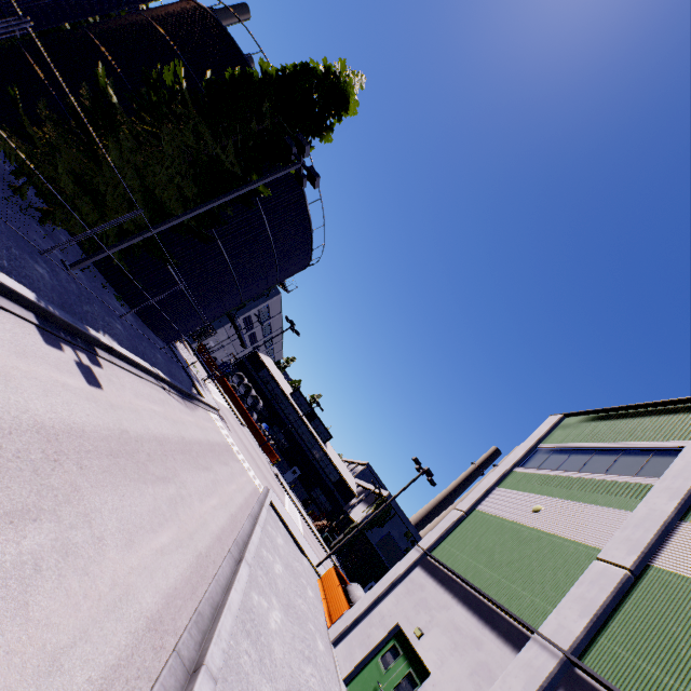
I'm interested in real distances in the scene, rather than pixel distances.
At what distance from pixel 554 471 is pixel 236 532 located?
1260cm

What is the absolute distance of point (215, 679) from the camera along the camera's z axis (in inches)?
191

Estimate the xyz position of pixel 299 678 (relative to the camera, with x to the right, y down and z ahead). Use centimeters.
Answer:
(-118, 854, 886)

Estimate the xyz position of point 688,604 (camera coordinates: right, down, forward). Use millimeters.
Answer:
(6899, 5204, 6953)

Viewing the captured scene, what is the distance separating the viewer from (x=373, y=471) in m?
76.9

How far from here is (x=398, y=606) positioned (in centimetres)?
1306

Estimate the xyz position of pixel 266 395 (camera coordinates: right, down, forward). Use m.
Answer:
(-13.40, 8.48, 58.34)

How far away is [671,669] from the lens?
6.22 m

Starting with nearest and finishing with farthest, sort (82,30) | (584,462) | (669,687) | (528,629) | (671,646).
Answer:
(669,687) → (671,646) → (528,629) → (584,462) → (82,30)

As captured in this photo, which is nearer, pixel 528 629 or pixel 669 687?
pixel 669 687

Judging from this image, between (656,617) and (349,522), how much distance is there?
64.4m

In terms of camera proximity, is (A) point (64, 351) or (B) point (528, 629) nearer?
(A) point (64, 351)

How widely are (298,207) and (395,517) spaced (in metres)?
42.6

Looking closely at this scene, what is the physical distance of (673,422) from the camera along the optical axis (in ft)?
39.7

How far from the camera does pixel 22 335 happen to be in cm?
655

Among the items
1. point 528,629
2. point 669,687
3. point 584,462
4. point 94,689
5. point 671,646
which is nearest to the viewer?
point 94,689

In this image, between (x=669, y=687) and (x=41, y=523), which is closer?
(x=41, y=523)

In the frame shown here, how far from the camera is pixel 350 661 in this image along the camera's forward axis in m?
12.1

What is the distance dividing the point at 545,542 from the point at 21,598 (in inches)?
505

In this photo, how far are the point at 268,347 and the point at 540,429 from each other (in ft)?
208

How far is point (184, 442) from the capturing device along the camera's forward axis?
498 inches

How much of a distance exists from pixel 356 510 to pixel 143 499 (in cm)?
5238

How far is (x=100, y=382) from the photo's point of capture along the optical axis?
8.74 m
